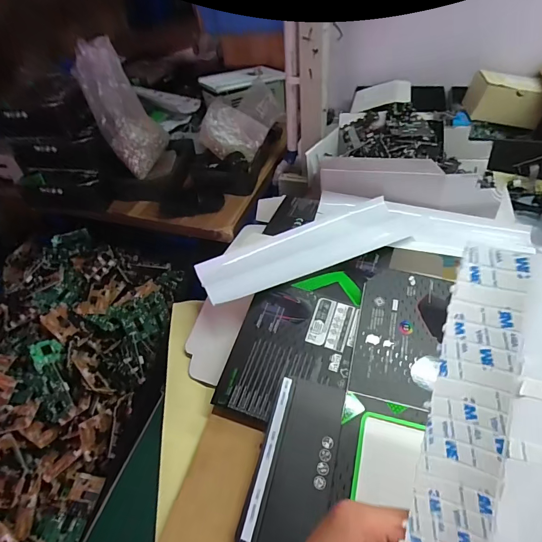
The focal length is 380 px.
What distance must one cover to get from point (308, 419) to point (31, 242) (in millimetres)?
735

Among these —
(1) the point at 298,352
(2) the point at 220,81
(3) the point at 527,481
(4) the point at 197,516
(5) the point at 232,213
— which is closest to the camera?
(3) the point at 527,481

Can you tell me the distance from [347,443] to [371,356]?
9.2cm

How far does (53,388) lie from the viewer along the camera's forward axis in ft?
1.757

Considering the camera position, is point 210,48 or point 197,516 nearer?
point 197,516

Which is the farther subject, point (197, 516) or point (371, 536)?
point (197, 516)

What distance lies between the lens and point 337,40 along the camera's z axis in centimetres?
81.0

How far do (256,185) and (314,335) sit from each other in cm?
36.9

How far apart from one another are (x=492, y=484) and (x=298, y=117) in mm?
604

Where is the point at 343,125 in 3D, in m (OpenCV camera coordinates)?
(0.127, -0.257, 0.666)

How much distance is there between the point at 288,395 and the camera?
384 mm

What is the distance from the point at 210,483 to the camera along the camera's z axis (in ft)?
1.208

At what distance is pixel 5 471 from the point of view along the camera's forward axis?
0.468 meters

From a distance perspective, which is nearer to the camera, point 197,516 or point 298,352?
point 197,516

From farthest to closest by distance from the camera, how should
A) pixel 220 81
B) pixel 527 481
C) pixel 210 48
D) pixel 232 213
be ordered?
pixel 210 48 > pixel 220 81 > pixel 232 213 > pixel 527 481

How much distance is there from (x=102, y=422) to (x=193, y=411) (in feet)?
0.598

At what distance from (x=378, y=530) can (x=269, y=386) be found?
19.0cm

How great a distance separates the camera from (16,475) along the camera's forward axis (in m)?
0.470

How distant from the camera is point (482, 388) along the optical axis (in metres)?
0.228

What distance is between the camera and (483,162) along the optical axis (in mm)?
643

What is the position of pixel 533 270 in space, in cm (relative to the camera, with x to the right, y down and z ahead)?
(15.8, 0.0, 22.6)

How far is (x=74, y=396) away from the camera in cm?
55.2

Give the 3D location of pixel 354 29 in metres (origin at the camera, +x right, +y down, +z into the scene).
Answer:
(0.182, -0.527, 0.824)
